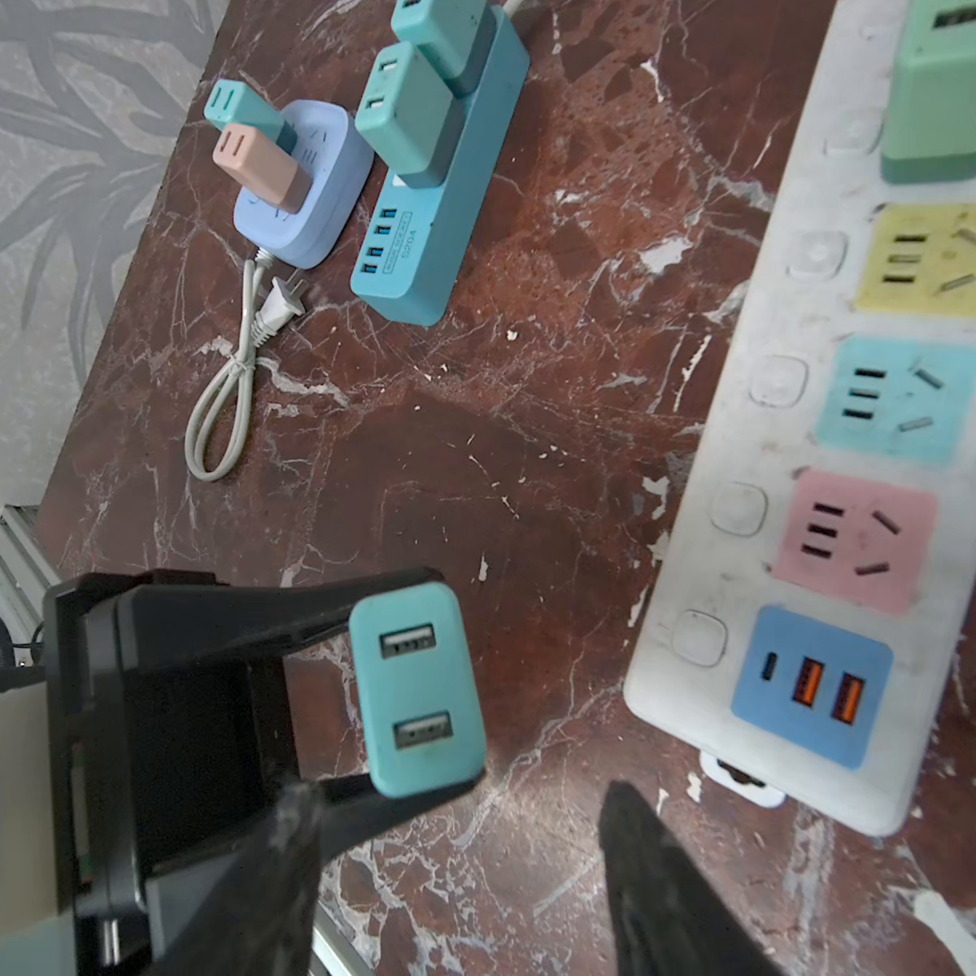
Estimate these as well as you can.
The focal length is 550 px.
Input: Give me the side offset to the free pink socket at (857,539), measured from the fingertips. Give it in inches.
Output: It's 4.8 inches to the right.
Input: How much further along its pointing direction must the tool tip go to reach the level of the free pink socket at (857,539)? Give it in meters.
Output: 0.078 meters more.
